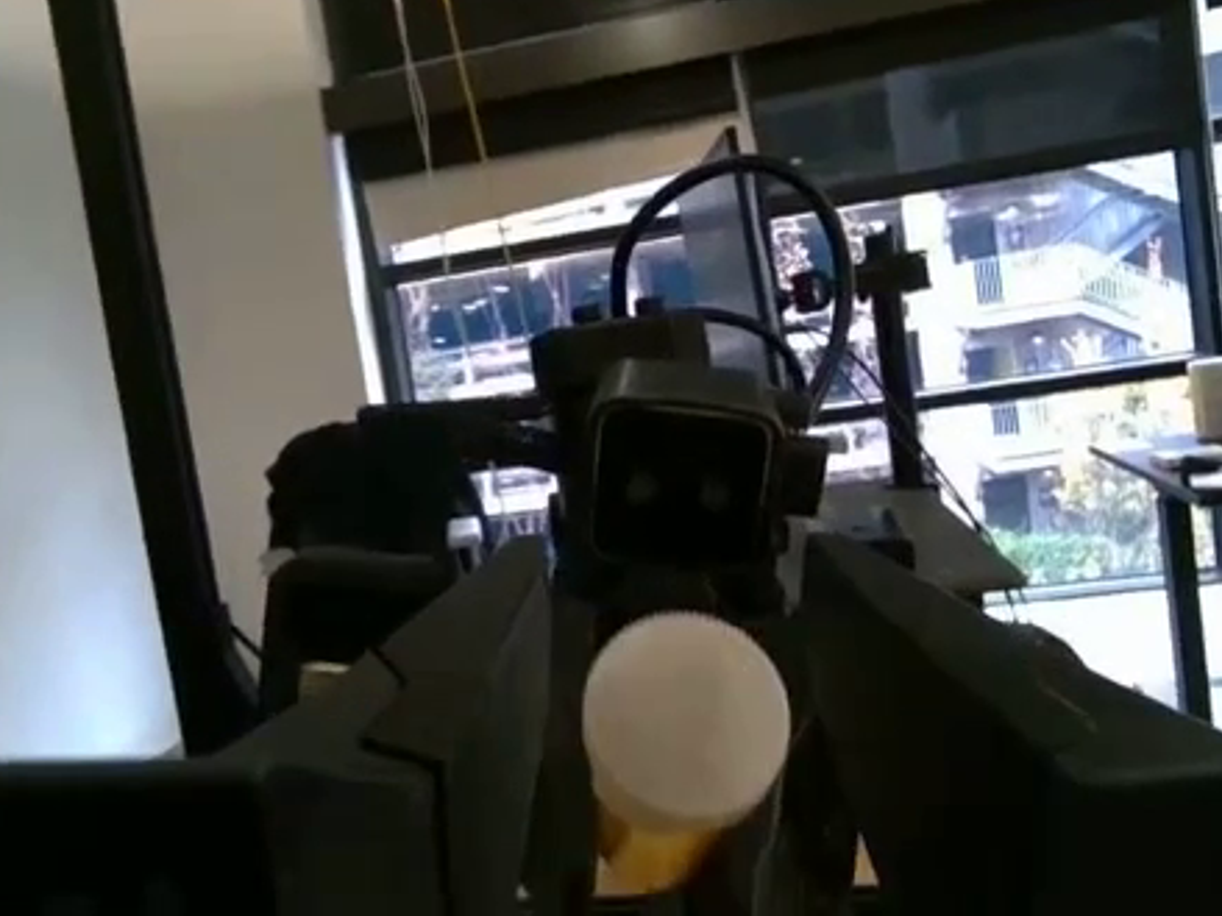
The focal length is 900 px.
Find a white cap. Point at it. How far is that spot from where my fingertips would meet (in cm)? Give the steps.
Where the fingertips would meet: pixel (692, 568), depth ≈ 10.9 cm
White cap: pixel (686, 725), depth ≈ 11.2 cm
Ahead = object depth - fingertip depth = 11.2 - 10.9 = 0.3 cm
Right of the fingertips ≈ 0.0 cm
Down from the fingertips ≈ 2.0 cm
Straight-line distance = √(ahead² + right² + down²) = √(0.3² + 0.0² + 2.0²) = 2.0 cm
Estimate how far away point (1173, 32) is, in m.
3.229
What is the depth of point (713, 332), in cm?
30.0
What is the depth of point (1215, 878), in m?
0.045
